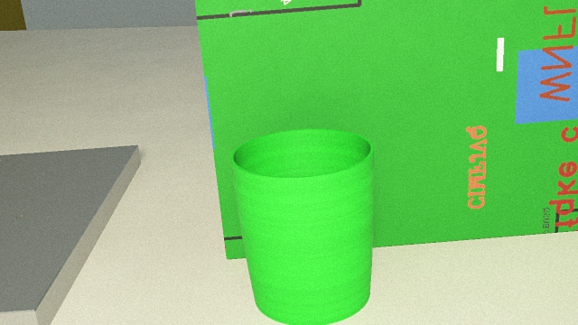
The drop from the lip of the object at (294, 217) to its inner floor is 5.6 cm.
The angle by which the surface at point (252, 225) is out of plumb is 3°.
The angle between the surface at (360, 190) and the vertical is 2°.
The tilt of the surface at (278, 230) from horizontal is 87°.
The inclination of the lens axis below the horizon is 20°.
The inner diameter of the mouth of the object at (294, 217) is 4.9 cm.
